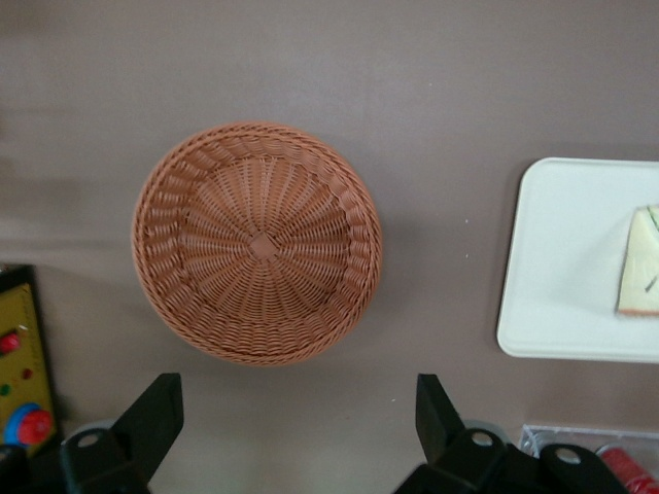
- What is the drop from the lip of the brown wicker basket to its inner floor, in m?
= 0.044
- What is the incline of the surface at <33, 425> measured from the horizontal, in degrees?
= 82
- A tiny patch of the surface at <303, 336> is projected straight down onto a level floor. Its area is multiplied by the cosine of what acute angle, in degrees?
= 63
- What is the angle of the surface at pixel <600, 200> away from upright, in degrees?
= 90
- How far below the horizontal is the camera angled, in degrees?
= 76
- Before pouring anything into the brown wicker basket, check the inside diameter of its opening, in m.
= 0.274
